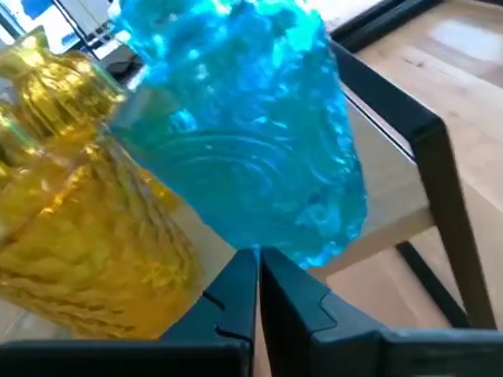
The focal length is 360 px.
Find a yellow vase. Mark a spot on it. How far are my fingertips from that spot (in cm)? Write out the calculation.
Where the fingertips would meet: pixel (256, 262), depth ≈ 10.9 cm
Yellow vase: pixel (71, 245), depth ≈ 12.0 cm
Ahead = object depth - fingertip depth = 12.0 - 10.9 = 1.1 cm
Right of the fingertips ≈ -6.0 cm
Down from the fingertips ≈ -0.3 cm
Total distance = √(ahead² + right² + down²) = √(1.1² + (-6.0)² + (-0.3)²) = 6.1 cm
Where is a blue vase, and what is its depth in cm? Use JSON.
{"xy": [244, 96], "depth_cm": 9.6}
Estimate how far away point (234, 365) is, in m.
0.035
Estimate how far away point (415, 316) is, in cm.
24.2
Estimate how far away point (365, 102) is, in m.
0.126
